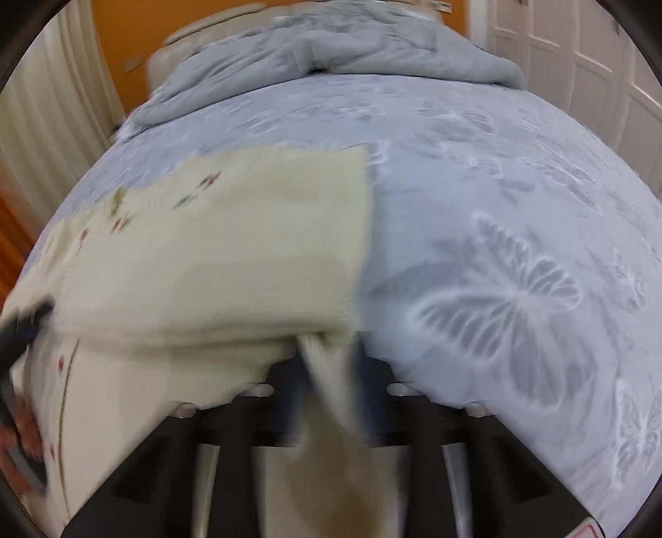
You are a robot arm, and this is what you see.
<question>Can you tell how far pixel (463, 293) is from the camera?</question>
<answer>Approx. 14.2 cm</answer>
<question>how much behind pixel (230, 416) is pixel (394, 326)</question>
<answer>Approx. 7.1 cm</answer>
<question>What is the direct line distance between pixel (230, 416) and pixel (531, 285)?</question>
<answer>Approx. 18.5 cm</answer>
<question>Between pixel (339, 469) and pixel (188, 321), which is further from where the shot was taken?</question>
<answer>Pixel (188, 321)</answer>
<question>How far is pixel (531, 285) from where the picture was taken?</question>
<answer>Approx. 13.7 cm</answer>
